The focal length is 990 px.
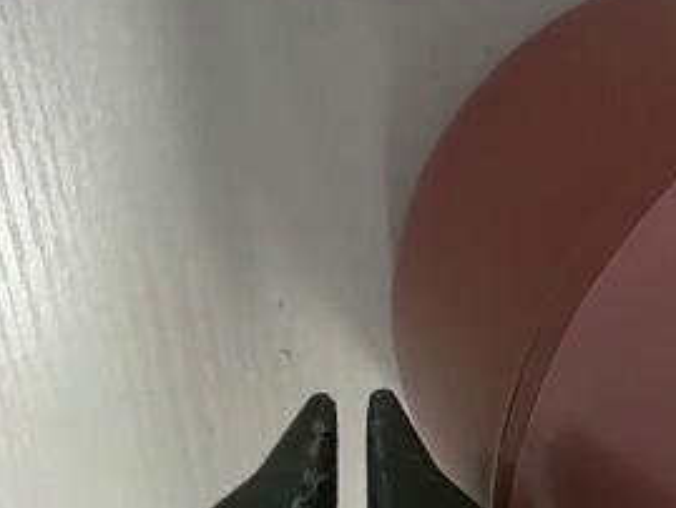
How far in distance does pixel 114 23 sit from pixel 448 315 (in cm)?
8.9

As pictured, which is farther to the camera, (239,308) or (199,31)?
(239,308)

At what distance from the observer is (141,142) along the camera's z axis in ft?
0.688

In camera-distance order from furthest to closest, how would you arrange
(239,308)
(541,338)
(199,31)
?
(239,308) > (199,31) > (541,338)

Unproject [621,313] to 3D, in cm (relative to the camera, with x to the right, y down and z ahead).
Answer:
(4.1, 0.9, 14.0)

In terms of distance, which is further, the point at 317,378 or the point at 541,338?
the point at 317,378

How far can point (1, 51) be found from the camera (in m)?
0.198

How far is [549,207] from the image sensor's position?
0.568 feet

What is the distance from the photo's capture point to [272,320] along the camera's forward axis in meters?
0.230

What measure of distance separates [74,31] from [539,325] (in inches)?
4.35

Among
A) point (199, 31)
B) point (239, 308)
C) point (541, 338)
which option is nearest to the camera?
point (541, 338)

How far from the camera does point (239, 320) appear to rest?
22.8 cm

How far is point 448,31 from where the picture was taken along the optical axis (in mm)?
215

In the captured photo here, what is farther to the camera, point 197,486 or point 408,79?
point 197,486

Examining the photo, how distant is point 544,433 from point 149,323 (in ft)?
0.357

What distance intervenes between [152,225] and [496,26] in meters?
0.087

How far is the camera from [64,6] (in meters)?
0.198

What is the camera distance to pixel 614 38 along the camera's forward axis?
195 mm

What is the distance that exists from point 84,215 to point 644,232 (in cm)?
12.0

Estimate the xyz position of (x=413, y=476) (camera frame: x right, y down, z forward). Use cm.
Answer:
(0.8, 2.4, 10.6)

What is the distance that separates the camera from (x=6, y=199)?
209 millimetres

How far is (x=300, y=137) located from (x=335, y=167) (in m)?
0.011

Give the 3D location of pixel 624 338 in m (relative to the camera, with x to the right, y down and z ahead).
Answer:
(0.040, 0.012, 0.137)
